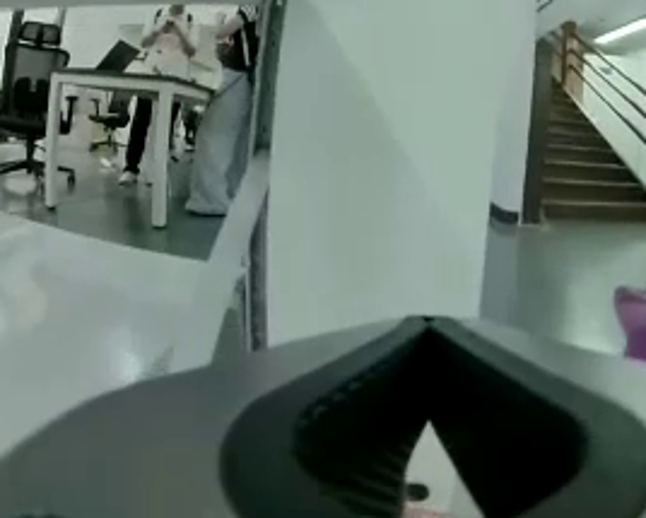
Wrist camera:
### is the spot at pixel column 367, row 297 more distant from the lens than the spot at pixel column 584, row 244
no

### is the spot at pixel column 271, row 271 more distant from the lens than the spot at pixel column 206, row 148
no

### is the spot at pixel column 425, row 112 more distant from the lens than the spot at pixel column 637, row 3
no

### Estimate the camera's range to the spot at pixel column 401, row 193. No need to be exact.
around 32 centimetres

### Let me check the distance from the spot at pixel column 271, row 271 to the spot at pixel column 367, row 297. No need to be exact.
around 9 centimetres

